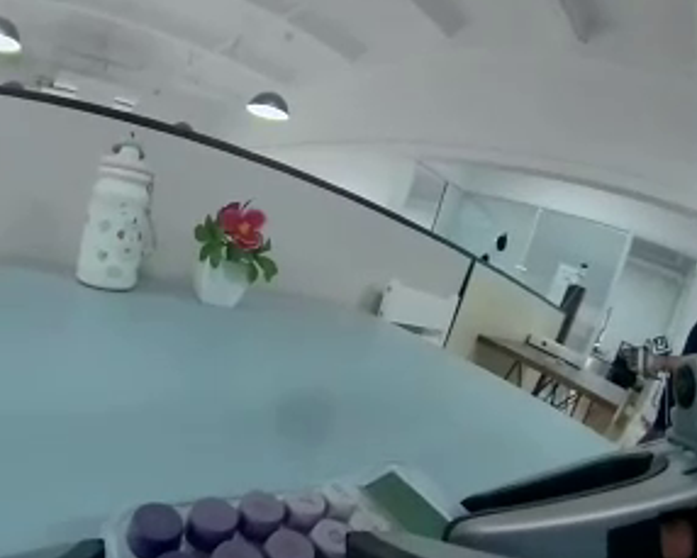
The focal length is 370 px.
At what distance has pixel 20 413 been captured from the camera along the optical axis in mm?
135

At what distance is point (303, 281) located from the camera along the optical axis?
2.609 ft

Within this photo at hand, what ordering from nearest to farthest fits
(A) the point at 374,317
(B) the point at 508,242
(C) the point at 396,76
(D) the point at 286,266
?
1. (D) the point at 286,266
2. (A) the point at 374,317
3. (C) the point at 396,76
4. (B) the point at 508,242

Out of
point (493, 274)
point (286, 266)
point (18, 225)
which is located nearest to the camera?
point (18, 225)

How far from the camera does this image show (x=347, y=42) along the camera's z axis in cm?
443.5

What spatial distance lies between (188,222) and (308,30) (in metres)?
4.68

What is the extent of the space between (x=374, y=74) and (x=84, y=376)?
17.381 ft

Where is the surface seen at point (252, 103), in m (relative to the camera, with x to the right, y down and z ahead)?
(-1.009, -2.086, 4.163)

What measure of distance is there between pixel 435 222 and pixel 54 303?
5.69 m

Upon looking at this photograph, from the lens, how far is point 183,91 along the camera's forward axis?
17.232 feet

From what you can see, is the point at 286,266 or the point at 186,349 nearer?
the point at 186,349

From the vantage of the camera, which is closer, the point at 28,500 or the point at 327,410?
the point at 28,500

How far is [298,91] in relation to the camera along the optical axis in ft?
18.29

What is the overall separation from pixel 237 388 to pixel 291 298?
1.516ft

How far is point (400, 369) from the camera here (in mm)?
498

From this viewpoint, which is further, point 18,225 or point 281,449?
point 18,225

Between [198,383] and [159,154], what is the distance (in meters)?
0.43

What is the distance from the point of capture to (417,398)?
0.40 m

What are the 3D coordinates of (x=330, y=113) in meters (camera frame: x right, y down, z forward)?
(-0.169, -2.291, 5.147)

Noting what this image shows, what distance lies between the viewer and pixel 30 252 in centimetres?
40.3

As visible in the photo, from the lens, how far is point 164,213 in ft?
1.79

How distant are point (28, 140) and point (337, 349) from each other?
0.52 meters

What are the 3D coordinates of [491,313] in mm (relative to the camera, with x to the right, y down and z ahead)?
(603, 129, 1603)
